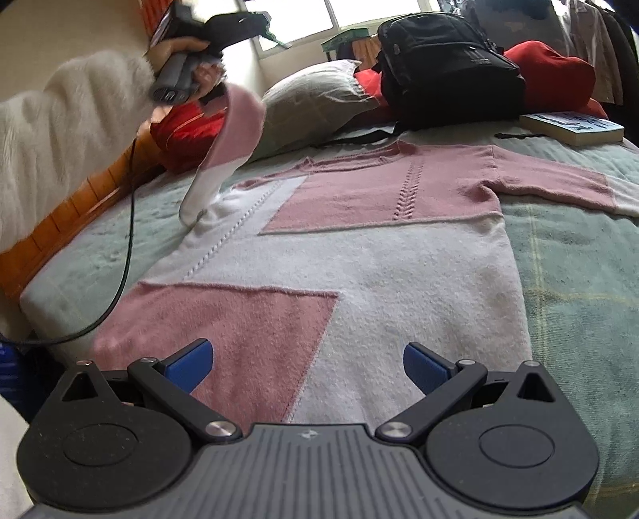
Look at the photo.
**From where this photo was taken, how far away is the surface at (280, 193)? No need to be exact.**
About 46 centimeters

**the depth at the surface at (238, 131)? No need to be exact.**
About 44 centimeters

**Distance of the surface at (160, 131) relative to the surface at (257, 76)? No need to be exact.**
About 170 centimeters

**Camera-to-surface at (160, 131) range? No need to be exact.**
About 111 centimeters

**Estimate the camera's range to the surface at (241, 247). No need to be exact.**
About 35 centimeters

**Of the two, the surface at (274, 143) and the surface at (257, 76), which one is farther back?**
The surface at (257, 76)

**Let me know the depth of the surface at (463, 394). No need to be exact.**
About 7 centimeters

